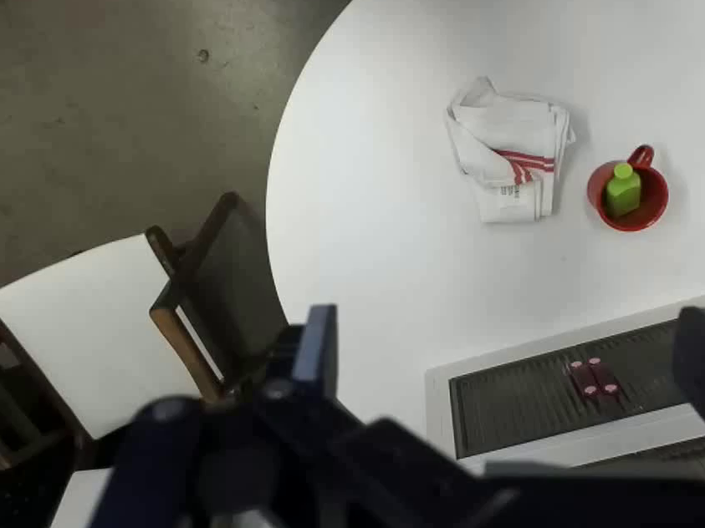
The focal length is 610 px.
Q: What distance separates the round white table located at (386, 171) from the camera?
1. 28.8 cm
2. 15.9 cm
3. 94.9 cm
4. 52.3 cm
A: 3. 94.9 cm
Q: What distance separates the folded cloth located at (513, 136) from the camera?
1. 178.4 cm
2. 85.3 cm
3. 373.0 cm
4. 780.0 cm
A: 2. 85.3 cm
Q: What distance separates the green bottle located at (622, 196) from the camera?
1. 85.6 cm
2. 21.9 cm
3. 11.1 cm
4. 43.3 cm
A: 1. 85.6 cm
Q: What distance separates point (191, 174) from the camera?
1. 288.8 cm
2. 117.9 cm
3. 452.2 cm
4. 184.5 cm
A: 4. 184.5 cm
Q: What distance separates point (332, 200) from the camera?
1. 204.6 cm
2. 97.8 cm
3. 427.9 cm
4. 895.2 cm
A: 2. 97.8 cm
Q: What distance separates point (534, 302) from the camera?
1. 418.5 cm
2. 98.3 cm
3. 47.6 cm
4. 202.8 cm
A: 2. 98.3 cm
